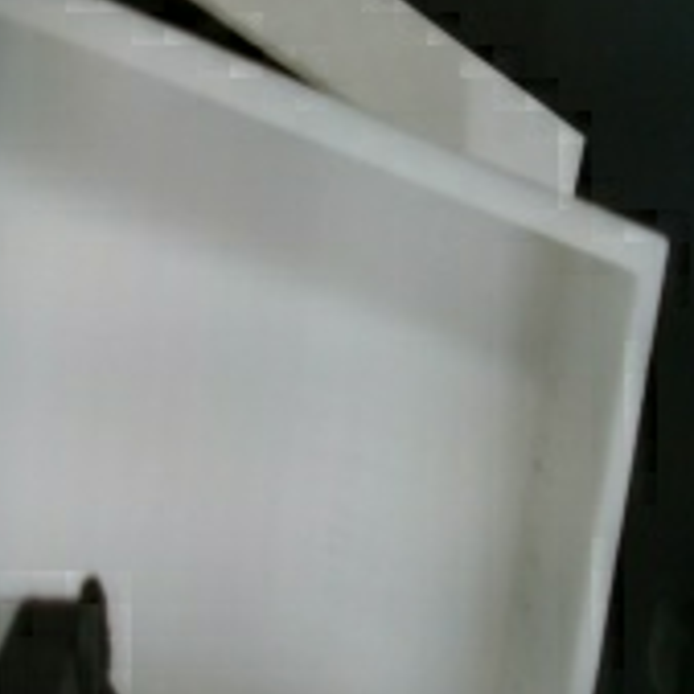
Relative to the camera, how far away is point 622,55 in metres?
0.227

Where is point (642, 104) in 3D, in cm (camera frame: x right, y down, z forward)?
(10.4, -4.8, 23.0)

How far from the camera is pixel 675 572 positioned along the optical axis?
0.253 metres

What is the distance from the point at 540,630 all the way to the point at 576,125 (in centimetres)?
12.7

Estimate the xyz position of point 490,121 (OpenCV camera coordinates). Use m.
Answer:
(0.043, -0.038, 0.193)

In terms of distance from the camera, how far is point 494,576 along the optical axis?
0.142m

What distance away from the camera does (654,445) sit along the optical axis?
0.808ft

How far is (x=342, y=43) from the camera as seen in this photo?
0.601ft

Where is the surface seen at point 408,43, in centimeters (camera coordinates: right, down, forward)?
(1.8, -5.0, 18.7)

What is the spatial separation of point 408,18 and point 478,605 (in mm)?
96

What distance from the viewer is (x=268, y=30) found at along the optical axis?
0.179 m

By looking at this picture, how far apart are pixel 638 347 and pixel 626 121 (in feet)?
0.438

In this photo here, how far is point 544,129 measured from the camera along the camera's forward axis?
196mm

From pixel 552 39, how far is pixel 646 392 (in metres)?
0.082

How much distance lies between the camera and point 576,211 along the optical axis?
4.27 inches

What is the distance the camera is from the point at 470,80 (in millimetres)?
191
